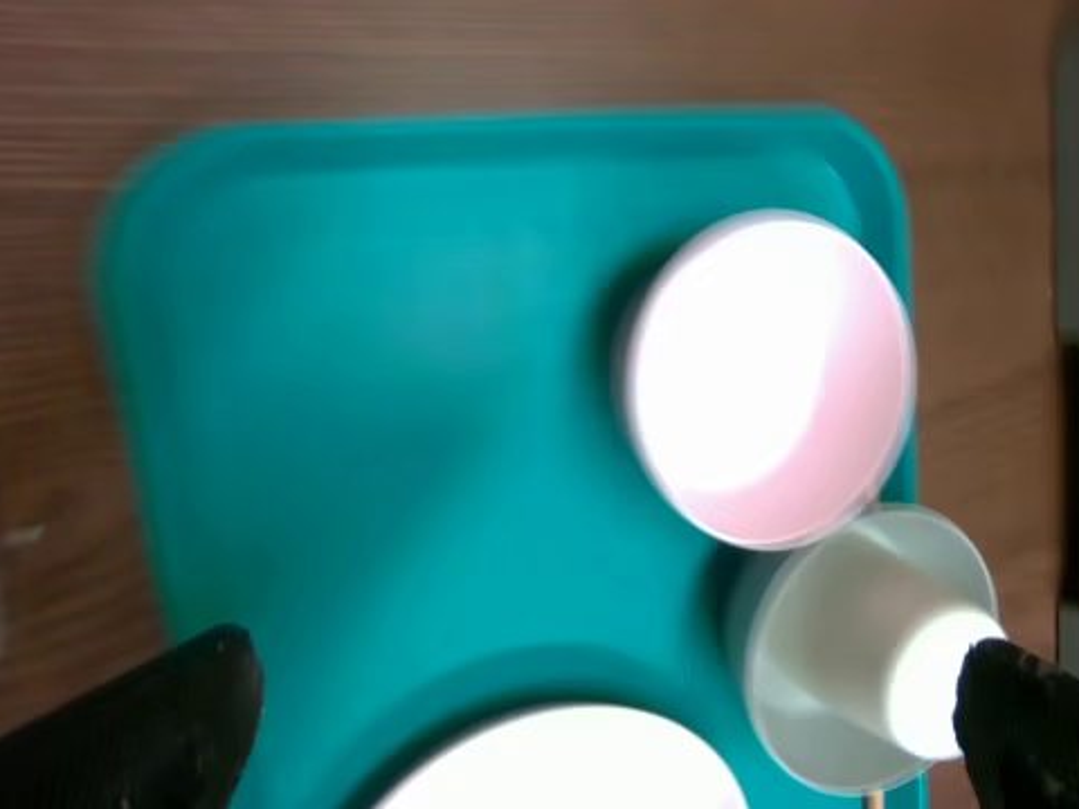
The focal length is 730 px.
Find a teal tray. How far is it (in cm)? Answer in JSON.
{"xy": [372, 277], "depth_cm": 25.2}
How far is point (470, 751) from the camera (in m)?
0.276
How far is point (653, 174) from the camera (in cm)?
28.6
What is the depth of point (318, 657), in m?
0.260
